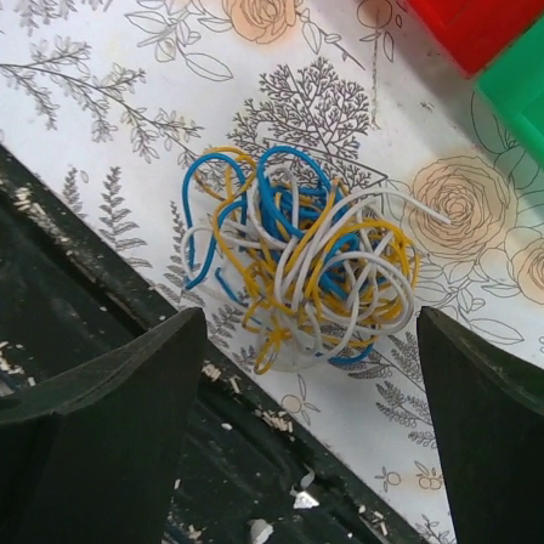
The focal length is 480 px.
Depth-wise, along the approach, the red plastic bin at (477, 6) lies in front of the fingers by 54 mm.
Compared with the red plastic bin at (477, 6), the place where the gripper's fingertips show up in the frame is lower.
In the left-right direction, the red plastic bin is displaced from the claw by 45 mm right.
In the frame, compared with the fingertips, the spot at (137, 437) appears lower.
